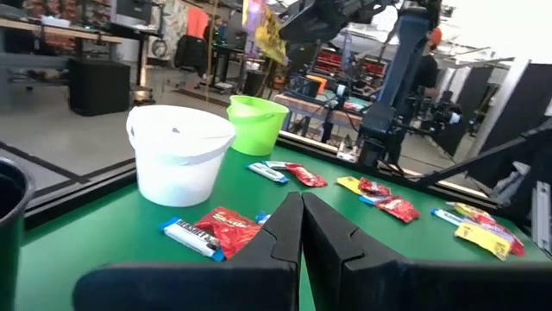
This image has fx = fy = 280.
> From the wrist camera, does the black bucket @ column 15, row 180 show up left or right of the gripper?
left
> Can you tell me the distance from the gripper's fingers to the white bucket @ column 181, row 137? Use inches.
about 11 inches
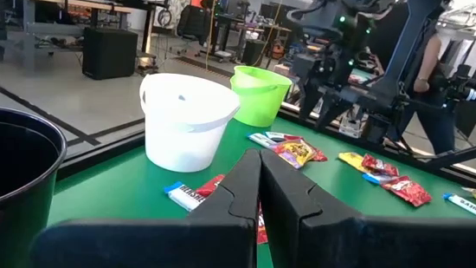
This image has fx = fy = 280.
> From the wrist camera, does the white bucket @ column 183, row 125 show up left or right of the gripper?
left
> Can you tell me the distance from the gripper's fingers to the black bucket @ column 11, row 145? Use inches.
about 10 inches
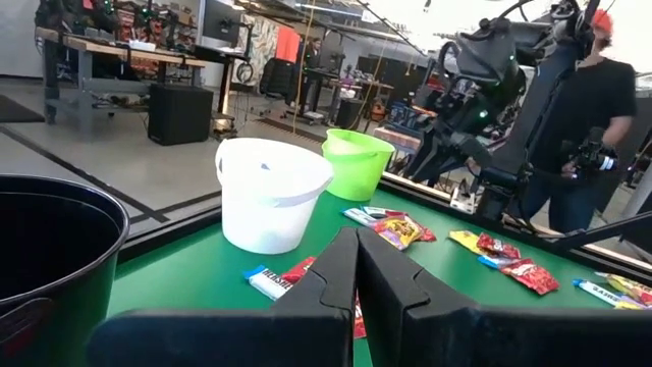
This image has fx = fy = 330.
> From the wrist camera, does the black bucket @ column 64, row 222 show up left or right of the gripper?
left
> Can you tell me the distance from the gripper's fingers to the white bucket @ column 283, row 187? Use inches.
about 11 inches
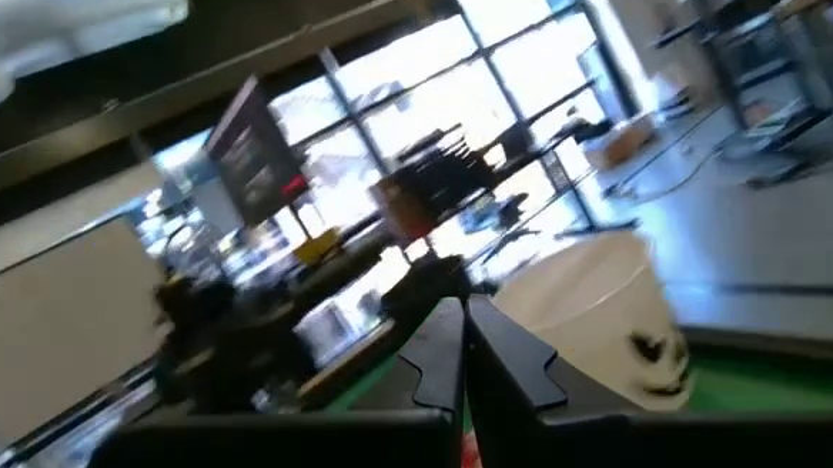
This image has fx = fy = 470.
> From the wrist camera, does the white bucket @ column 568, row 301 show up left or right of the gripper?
right
